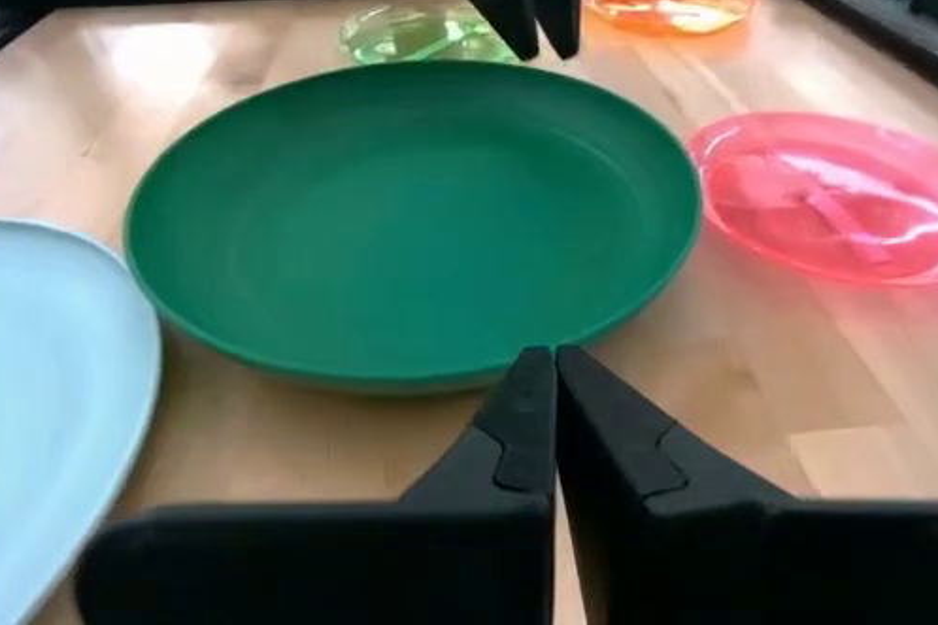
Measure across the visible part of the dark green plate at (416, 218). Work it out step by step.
True span ≈ 22.0 cm
Opposite edges: (127, 227), (697, 227)
Span in the image = 697 − 127 = 570 px
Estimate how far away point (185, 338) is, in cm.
24.9
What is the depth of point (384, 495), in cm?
19.5
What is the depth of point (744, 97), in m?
0.416
